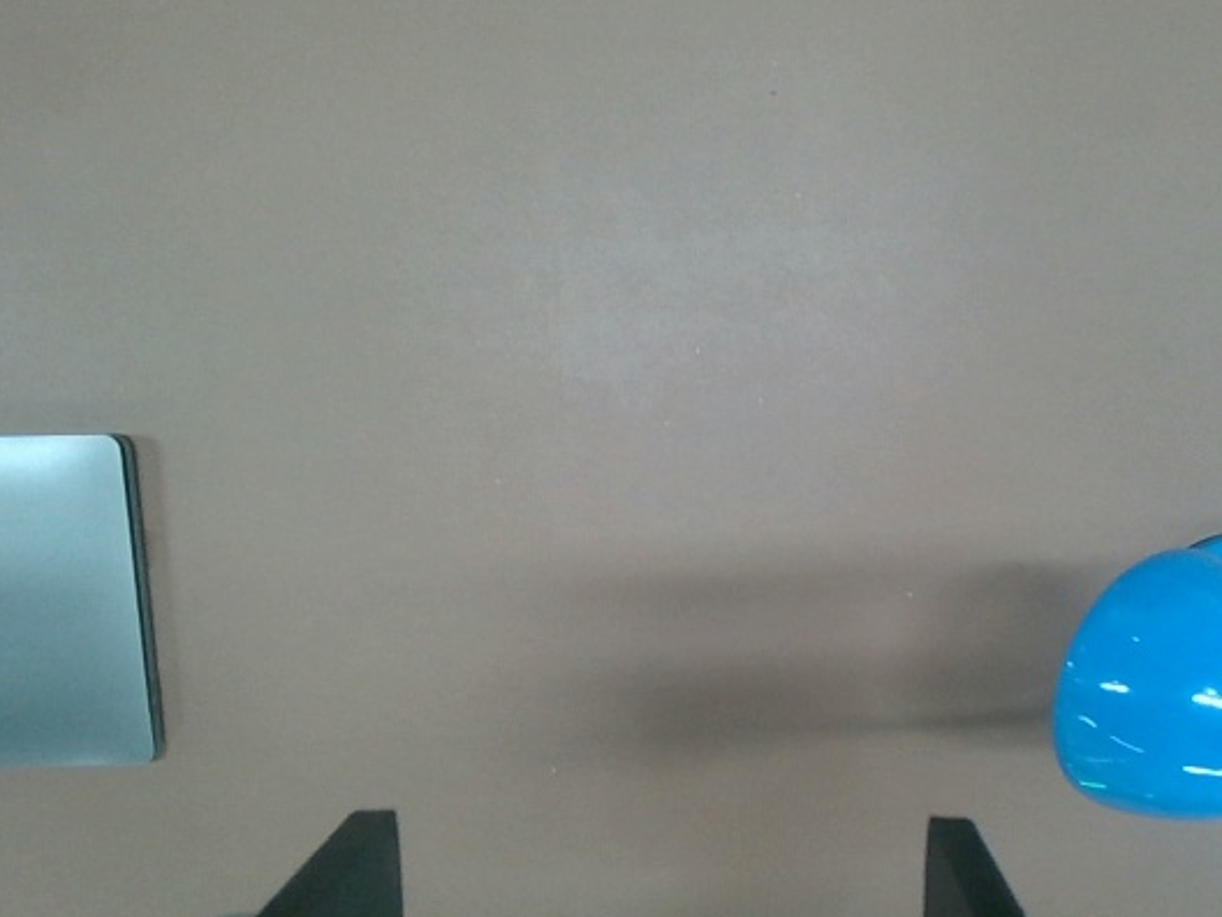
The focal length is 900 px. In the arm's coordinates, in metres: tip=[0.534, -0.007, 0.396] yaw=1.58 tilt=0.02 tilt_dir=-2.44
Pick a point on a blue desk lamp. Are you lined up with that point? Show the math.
Blue desk lamp: at (1206, 698)
Where the gripper would land: (719, 543)
Offset right in the image ≈ 0.189 m
Offset up in the image ≈ -0.031 m
Image right, in the arm's axes = (cos(yaw), sin(yaw)) = (cos(1.58), sin(1.58)) = (-0.009, 1.000)
Image up, in the arm's axes = (-sin(yaw), cos(yaw)) = (-1.000, -0.009)
Move = offset right × image right + offset up × image up = 0.189 × (-0.009, 1.000) + (-0.031) × (-1.000, -0.009) = (0.029, 0.189) m
Goal = tip + move = (0.534, -0.007) + (0.029, 0.189) = (0.563, 0.182) m
Length of the move = √(0.029² + 0.189²) = 0.191 m
Lined up (within 0.02 m)? 0.191 ≥ 0.02, so no
